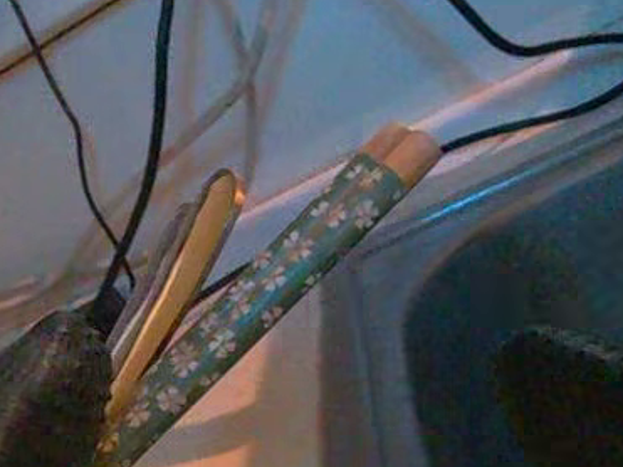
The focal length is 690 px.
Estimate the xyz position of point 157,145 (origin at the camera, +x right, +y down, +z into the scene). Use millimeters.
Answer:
(-85, -48, 374)

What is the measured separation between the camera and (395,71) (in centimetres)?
43.4

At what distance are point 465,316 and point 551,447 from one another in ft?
0.815

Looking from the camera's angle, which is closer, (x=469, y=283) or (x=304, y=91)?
(x=469, y=283)

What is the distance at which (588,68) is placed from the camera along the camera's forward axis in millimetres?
422

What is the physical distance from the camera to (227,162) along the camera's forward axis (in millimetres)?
450

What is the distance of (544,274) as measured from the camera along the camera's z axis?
14.08 inches

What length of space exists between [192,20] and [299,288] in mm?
334

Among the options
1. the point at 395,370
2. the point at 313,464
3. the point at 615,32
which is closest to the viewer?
the point at 313,464

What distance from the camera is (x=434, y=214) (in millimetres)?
390

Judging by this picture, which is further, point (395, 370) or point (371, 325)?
point (371, 325)

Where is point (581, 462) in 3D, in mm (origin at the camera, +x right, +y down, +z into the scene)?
(34, 29, 85)

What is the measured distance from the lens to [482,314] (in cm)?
34.2

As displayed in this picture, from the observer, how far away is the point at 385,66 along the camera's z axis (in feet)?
1.420

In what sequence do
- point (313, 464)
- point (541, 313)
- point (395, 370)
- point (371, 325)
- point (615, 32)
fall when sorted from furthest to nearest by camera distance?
point (615, 32), point (541, 313), point (371, 325), point (395, 370), point (313, 464)

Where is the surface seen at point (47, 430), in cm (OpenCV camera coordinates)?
(-3.1, 2.3, 7.5)

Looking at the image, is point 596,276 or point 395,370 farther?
point 596,276

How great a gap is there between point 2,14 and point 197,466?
0.986 feet

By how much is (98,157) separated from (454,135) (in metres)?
0.227

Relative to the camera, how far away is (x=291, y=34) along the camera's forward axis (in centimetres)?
42.3

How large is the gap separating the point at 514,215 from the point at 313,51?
160 mm

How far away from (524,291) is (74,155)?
0.288m

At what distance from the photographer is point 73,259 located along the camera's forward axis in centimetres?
46.3
